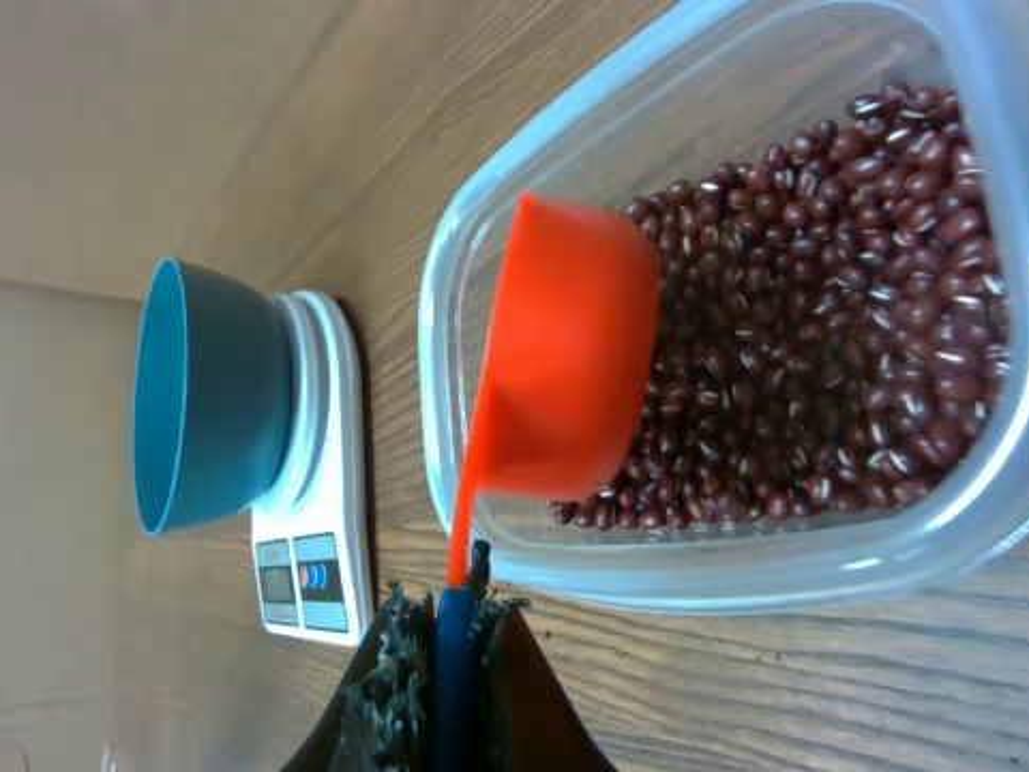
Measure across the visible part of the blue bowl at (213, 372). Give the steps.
Real size: about 13.8 cm
Edges: (212, 273), (212, 517)
Apparent size = 517 - 273 = 244 px
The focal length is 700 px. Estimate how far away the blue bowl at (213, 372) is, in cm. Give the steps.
Distance from the camera = focal length * real size / apparent size = 700 * 13.8 / 244 = 39.6 cm
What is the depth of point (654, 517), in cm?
18.6
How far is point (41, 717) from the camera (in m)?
1.020
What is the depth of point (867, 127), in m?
0.153
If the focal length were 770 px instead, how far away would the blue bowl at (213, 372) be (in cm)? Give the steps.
Distance from the camera = focal length * real size / apparent size = 770 * 13.8 / 244 = 43.5 cm
